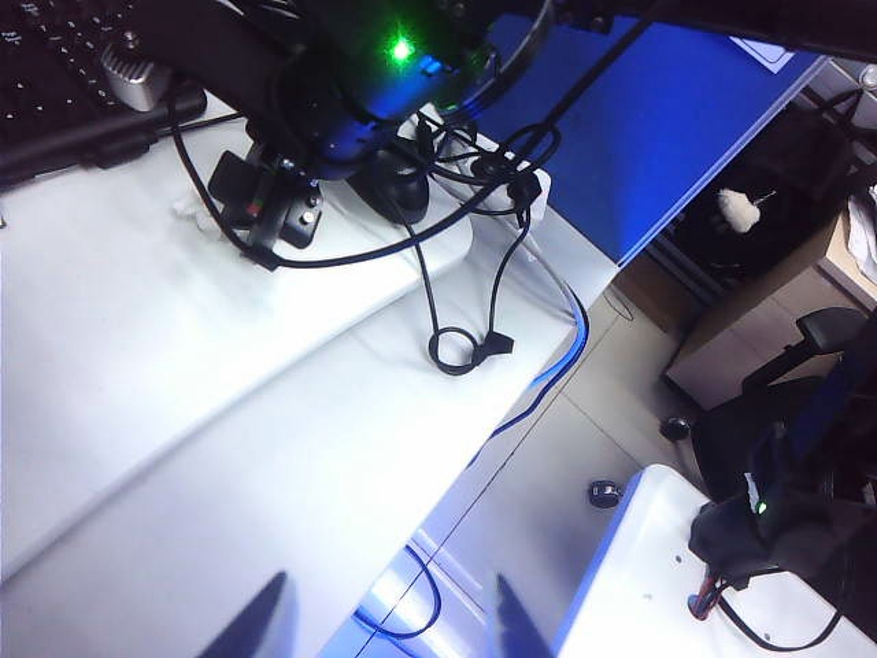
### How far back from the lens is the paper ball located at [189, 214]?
Somewhere near 42.2 cm.

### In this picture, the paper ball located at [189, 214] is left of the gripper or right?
Going by the photo, left.

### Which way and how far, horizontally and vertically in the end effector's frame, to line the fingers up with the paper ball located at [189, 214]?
It's 17.0 cm left and 5.7 cm down in the gripper's frame.

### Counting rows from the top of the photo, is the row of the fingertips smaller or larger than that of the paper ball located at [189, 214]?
The row number is larger for the fingertips.

